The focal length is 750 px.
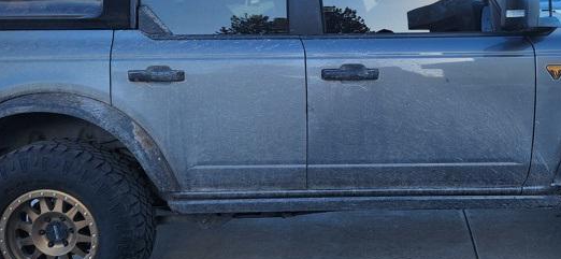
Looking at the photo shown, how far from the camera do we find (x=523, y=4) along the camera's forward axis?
10.7ft

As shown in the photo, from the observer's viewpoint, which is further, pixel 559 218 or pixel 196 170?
pixel 559 218

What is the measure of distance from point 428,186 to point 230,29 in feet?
3.96

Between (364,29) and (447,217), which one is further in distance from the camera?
(447,217)

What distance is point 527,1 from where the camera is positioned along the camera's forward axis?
3256 mm

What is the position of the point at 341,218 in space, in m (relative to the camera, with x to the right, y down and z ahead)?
(0.41, 0.59, 5.03)

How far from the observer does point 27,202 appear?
3.73m

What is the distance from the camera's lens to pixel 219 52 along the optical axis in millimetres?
3577

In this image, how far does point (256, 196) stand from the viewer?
3.67 m

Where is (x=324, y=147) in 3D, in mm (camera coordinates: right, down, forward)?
(207, 86, 3562)

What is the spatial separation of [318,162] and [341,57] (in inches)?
20.1

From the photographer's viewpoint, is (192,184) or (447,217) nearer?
(192,184)

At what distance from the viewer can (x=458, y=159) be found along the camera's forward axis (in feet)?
11.5

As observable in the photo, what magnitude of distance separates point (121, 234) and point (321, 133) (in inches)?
40.9

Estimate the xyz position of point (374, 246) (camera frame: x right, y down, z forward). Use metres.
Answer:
(0.56, 0.69, 4.47)

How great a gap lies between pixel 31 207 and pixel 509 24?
2.39 m

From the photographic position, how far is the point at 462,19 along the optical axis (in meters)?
3.56

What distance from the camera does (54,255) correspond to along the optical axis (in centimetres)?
377

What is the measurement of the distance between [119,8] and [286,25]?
79 centimetres

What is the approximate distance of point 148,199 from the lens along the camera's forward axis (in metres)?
3.78

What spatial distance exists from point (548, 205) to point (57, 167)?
2.31 metres
